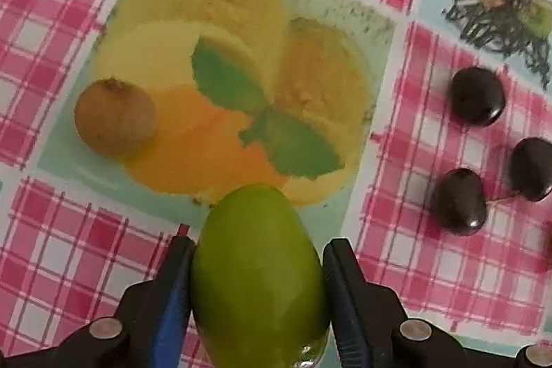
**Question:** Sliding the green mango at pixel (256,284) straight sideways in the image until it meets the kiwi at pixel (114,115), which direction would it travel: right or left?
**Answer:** left

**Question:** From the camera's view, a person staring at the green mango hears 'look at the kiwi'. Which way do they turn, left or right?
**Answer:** left

